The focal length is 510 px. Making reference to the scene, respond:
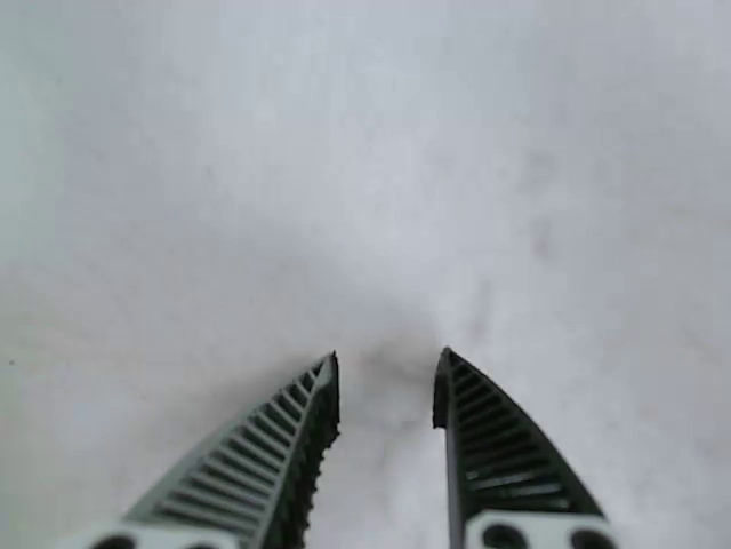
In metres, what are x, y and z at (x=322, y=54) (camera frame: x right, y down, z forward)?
(-0.010, -0.054, 0.128)

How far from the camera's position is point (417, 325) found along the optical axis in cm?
13.0

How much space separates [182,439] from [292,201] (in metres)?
0.067

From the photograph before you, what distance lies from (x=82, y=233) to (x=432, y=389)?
9.6 centimetres

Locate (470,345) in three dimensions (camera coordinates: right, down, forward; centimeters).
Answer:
(2.6, 1.8, 13.0)

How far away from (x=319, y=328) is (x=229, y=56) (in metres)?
0.071

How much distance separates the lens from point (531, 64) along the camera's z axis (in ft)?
0.418

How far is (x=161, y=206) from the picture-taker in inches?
5.11

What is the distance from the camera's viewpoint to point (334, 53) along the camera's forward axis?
0.128m

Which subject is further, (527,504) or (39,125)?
(39,125)

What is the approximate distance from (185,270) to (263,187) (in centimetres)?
2.9

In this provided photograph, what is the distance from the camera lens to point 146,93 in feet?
0.423

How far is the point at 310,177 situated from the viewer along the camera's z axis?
129 millimetres

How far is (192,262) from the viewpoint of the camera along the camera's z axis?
5.13 inches

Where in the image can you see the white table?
(366, 173)

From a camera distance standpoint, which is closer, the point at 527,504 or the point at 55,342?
the point at 527,504

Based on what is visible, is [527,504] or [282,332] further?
[282,332]

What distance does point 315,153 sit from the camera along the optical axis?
129 millimetres
